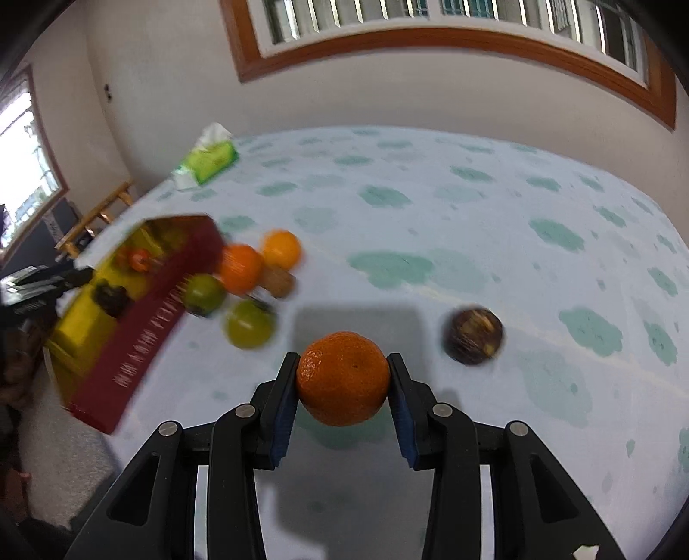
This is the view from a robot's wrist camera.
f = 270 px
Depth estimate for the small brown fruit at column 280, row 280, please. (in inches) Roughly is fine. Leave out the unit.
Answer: 8
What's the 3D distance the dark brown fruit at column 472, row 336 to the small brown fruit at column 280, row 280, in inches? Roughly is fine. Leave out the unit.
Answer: 5
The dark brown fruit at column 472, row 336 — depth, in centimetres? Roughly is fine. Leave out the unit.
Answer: 14
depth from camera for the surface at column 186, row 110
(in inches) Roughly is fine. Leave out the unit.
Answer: 38
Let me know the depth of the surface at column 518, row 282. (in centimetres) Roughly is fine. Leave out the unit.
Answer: 18
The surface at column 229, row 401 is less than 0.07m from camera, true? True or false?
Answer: false
